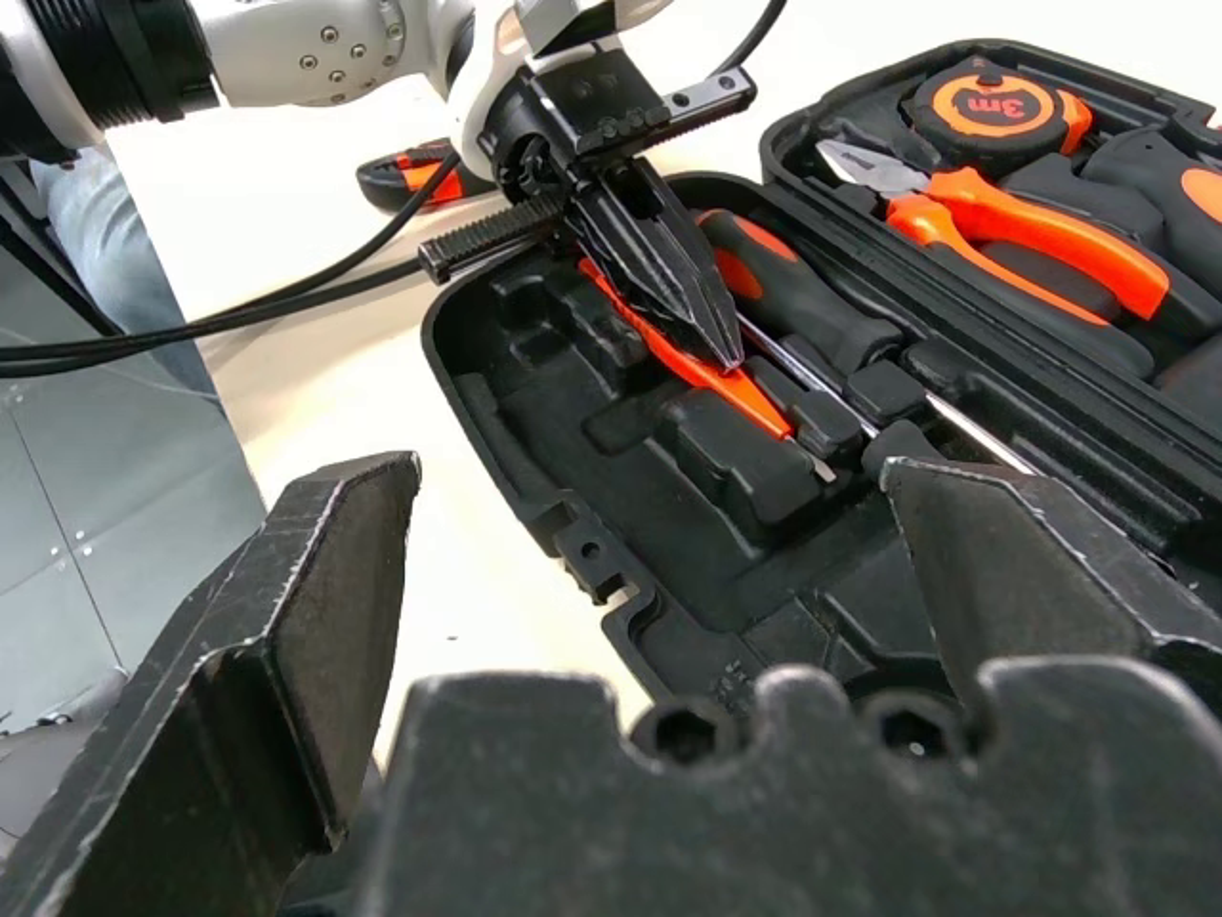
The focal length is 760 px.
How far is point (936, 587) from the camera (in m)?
0.09
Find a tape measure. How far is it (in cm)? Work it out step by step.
Location: (990, 119)
Opposite edges: (916, 93), (1065, 154)
Apparent size = √((1065 − 916)² + (154 − 93)²) = 161 px
True size ≈ 6.1 cm
Distance from the camera = focal length × true size / apparent size = 760 × 6.1 / 161 = 28.8 cm
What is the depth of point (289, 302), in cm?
30.7
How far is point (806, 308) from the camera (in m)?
0.24
